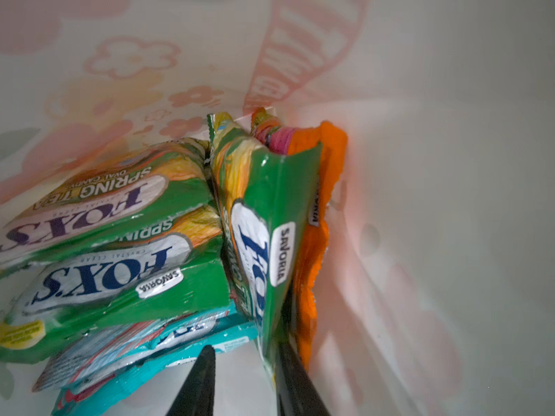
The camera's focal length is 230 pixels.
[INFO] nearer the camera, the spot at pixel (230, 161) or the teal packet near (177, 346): The spot at pixel (230, 161)
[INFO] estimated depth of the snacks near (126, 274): 4.4 inches
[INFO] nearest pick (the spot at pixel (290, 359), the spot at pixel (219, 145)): The spot at pixel (290, 359)
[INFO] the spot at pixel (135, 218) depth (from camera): 4.7 inches
